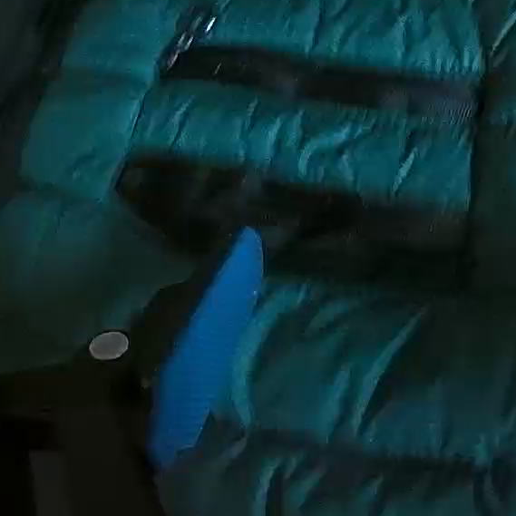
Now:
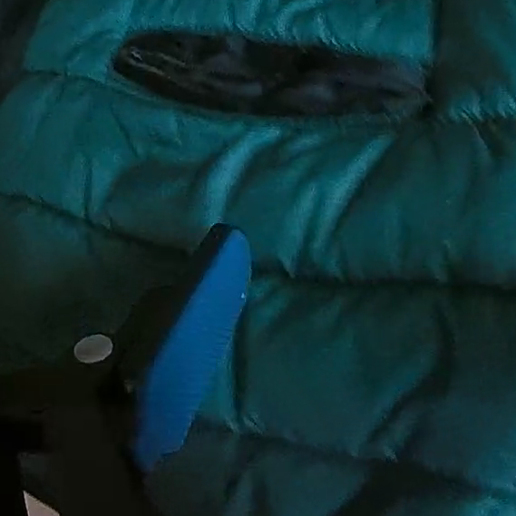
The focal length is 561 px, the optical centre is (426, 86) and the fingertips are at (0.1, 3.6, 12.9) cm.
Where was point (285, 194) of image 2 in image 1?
[316, 365]
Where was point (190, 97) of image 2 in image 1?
[205, 237]
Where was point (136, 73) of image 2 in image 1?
[143, 201]
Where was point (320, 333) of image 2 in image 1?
[359, 508]
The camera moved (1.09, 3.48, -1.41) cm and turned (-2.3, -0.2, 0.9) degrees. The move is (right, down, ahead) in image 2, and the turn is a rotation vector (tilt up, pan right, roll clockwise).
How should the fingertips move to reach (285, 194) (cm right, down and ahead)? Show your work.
Match in image 1: (316, 365)
Lens distortion: too large to triangulate
Depth by eye ≈ 13.6 cm
Right of the camera = (x - centre x) * depth / focal length = (285 - 426) * 13.6 / 561 = -3.4 cm
Down from the camera = (y - centre y) * depth / focal length = (194 - 86) * 13.6 / 561 = 2.6 cm
From the fingertips = (right, down, depth) - fingertips = (-3.4, 2.6, 13.6) - (0.1, 3.6, 12.9) = (-3.5, -1.0, 0.7) cm
Would closing now pinch that exact spot? maybe
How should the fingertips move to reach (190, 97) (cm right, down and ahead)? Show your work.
Match in image 1: (205, 237)
Lens distortion: too large to triangulate
Depth by eye ≈ 15.9 cm
Right of the camera ≈ -7.1 cm
Down from the camera ≈ 0.3 cm
From the fingertips = (right, down, depth) - fingertips = (-7.1, 0.3, 15.9) - (0.1, 3.6, 12.9) = (-7.2, -3.3, 3.0) cm
Would closing now pinch that exact spot? no
